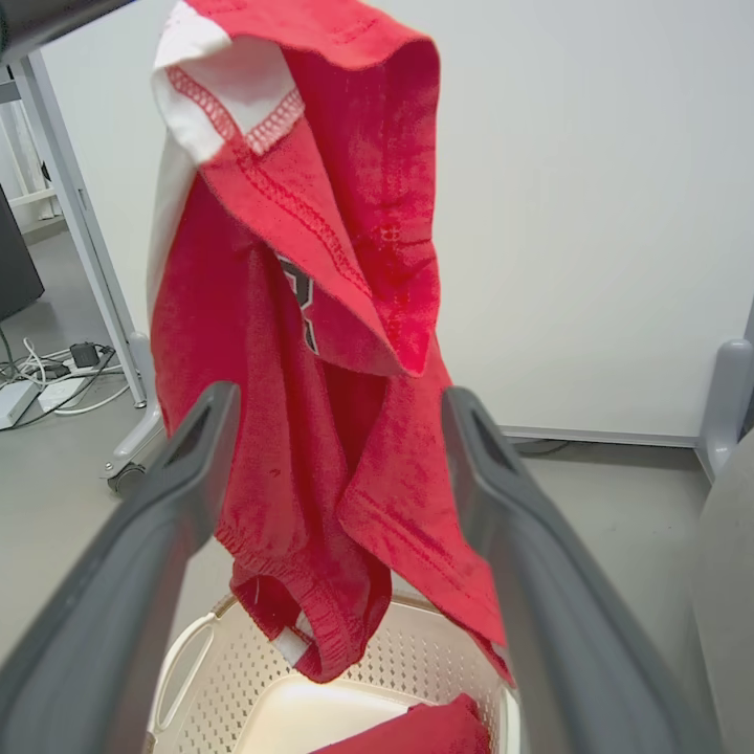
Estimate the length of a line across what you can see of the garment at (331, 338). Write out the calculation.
Actual span ≈ 8.6 cm
Edge pixels: (155, 359), (433, 327)
Span in the image = √((433 − 155)² + (359 − 327)²) = 280 px
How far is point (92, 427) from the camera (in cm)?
113.6
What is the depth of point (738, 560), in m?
0.39
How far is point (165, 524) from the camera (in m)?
0.07
